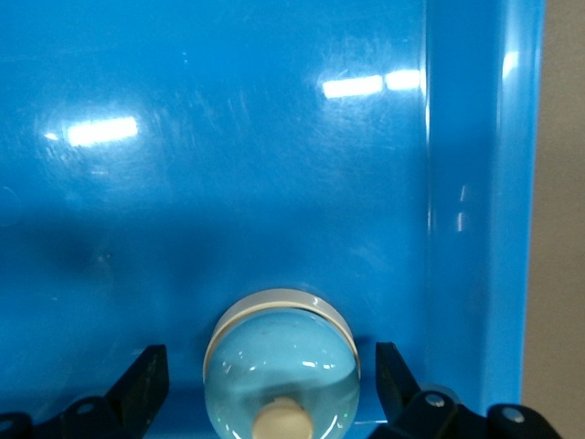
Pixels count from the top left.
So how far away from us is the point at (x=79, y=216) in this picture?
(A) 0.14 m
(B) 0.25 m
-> (A)
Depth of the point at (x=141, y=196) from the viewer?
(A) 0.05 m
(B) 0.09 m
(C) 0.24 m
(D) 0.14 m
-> (D)
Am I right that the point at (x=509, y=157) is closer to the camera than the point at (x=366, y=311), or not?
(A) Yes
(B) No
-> (A)
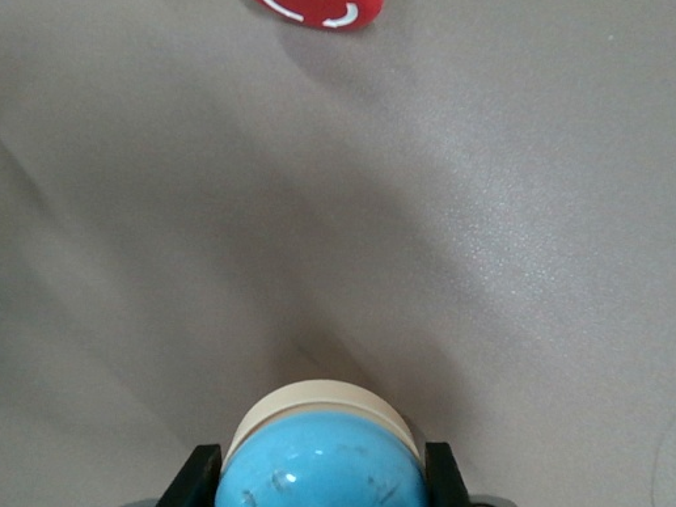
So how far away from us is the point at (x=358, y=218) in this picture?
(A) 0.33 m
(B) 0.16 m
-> (B)
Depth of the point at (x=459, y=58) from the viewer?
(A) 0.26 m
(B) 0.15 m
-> (B)
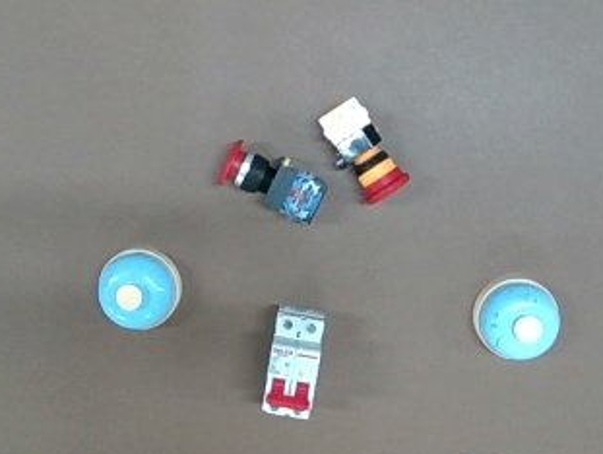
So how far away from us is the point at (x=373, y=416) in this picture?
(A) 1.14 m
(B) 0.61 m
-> (B)
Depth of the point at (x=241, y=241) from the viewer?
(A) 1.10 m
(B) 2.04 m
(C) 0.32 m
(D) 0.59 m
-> (D)
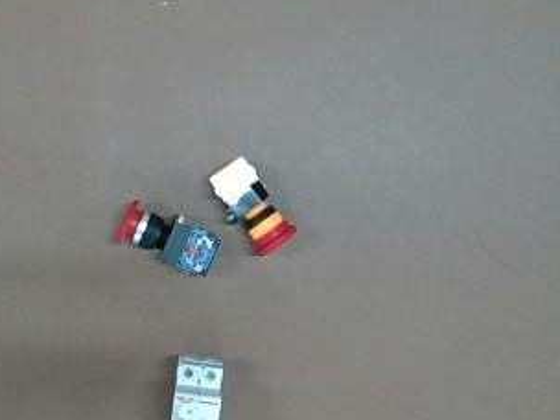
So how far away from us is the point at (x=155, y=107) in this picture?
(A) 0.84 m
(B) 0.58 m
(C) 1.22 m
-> (B)
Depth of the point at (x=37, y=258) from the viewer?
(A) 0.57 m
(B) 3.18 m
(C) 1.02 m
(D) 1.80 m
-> (A)
